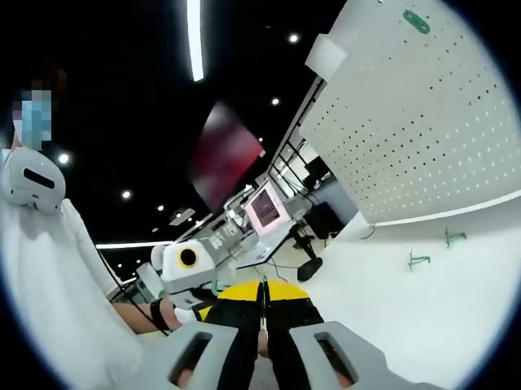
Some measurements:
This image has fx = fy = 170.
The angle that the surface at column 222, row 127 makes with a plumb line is 3°.
